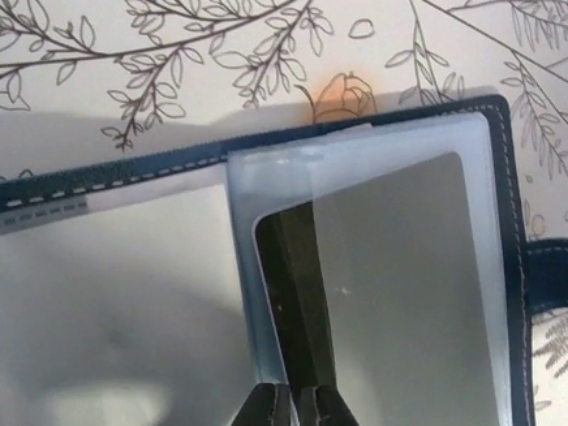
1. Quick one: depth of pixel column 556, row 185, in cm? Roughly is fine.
~16cm
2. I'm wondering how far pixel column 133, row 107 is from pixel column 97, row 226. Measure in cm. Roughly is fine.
~2cm
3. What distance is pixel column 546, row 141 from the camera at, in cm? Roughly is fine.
~16cm
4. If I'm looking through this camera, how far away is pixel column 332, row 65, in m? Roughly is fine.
~0.12m
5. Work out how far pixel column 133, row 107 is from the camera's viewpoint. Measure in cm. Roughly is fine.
~10cm
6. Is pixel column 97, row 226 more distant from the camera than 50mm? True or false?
True
